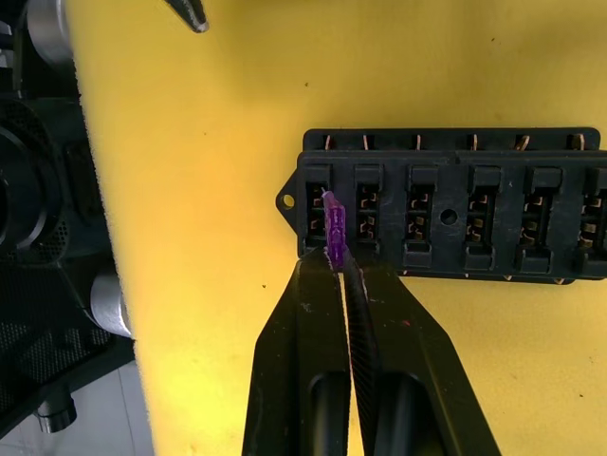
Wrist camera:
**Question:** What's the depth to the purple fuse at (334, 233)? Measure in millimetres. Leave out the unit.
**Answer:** 97

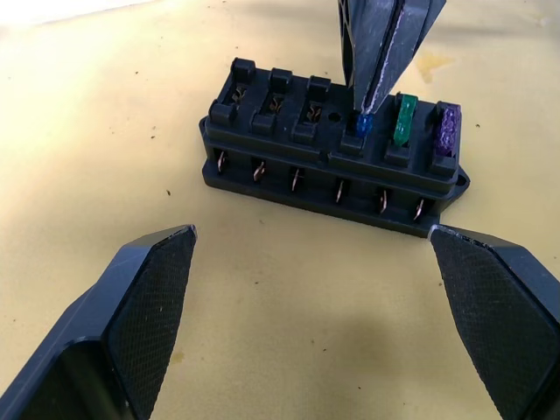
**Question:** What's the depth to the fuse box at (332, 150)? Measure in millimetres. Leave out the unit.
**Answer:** 122

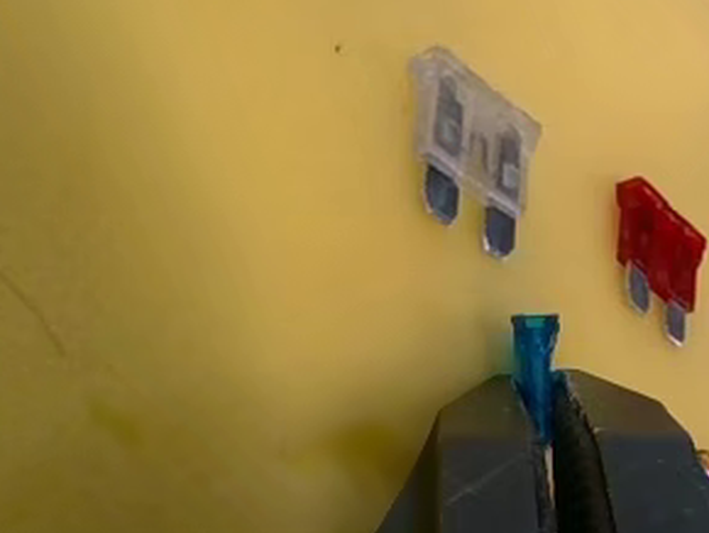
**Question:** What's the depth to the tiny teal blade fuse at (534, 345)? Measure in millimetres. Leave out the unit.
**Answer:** 98

